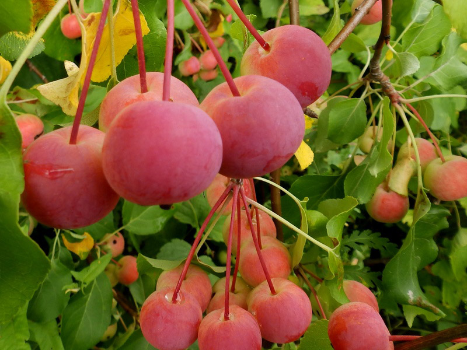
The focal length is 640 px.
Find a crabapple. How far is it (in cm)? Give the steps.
Location: (161, 152)
Edges: (102, 161), (221, 143)
Apparent span = sqrt((221 - 102)**2 + (161 - 143)**2) = 120 px
True span ~ 3.2 cm
Distance = focal length * true span / apparent span = 640 * 3.2 / 120 = 17.1 cm
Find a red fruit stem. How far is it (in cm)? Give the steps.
Location: (229, 252)
Edges: (225, 319), (235, 185)
Apparent span = sqrt((235 - 225)**2 + (319 - 185)**2) = 134 px
True span ~ 5.2 cm
Distance = focal length * true span / apparent span = 640 * 5.2 / 134 = 24.8 cm
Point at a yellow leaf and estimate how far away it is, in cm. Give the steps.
Location: (64, 89)
Edges: (58, 105), (74, 63)
Apparent span = sqrt((74 - 58)**2 + (105 - 63)**2) = 45 px
True span ~ 1.6 cm
Distance = focal length * true span / apparent span = 640 * 1.6 / 45 = 22.8 cm
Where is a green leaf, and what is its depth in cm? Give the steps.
Location: (51, 294)
Edges: (37, 321), (64, 265)
Apparent span = sqrt((64 - 37)**2 + (321 - 265)**2) = 62 px
True span ~ 3.5 cm
Distance = focal length * true span / apparent span = 640 * 3.5 / 62 = 36.1 cm
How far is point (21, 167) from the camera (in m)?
0.183
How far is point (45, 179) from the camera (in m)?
0.183
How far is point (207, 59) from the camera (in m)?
0.468
